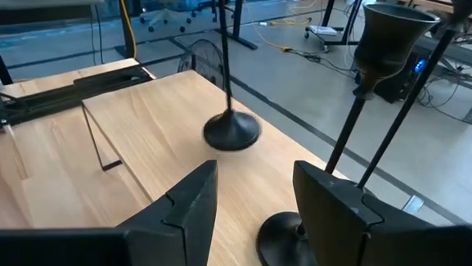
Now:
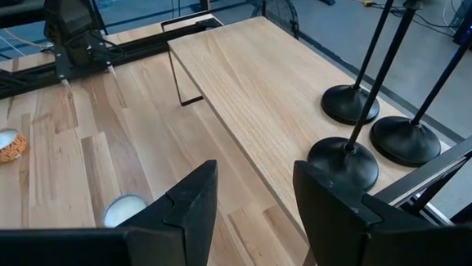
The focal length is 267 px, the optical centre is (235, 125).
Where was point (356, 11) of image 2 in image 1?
[276, 56]
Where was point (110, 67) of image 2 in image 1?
[6, 126]
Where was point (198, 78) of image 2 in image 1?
[119, 145]
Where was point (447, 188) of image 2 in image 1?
hidden
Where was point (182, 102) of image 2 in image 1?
[103, 166]
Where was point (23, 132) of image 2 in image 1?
out of view
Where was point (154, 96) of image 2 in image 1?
[67, 161]
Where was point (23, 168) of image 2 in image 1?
out of view
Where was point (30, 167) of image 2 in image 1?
out of view
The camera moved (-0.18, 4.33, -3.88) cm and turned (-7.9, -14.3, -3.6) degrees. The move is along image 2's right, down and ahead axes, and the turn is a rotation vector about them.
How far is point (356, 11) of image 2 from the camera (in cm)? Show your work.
In image 1: (276, 56)
Lens distortion: small
Without the rotation = (276, 56) rotated by (7.9, 14.3, 3.6) degrees = (359, 13)
Disparity in x = 359 - 356 = 3 px, too small to triangulate
Estimated depth ≈ 283.7 cm
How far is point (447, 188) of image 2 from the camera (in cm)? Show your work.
In image 1: hidden, so can't triangulate
Estimated depth ≈ 134.2 cm
